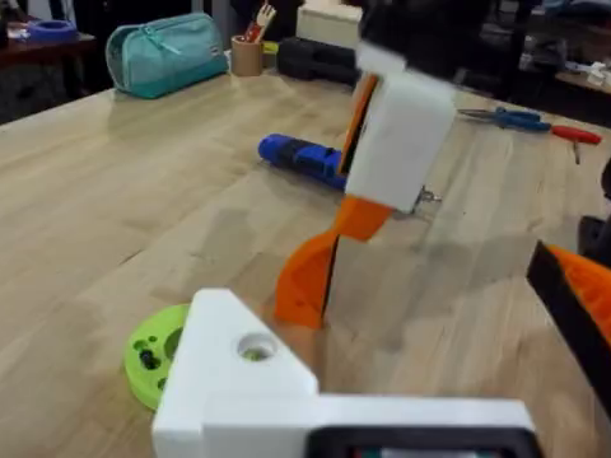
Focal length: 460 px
How far is it from the surface at 484,162 over to the teal pouch at 163,54, in mm? Just the number.
515
How far is it from the surface at 602,93 over to the surface at 247,340, in mm? Just the number.
2013
How far is it from the surface at 183,284 over to the surface at 195,190, in mm? Just the number.
156
